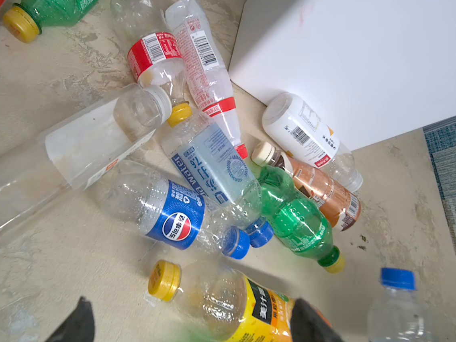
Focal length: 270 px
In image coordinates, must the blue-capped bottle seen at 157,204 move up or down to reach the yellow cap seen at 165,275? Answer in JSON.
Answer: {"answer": "down"}
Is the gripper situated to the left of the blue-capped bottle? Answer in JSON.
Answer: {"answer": false}
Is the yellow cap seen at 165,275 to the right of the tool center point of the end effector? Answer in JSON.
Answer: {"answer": false}
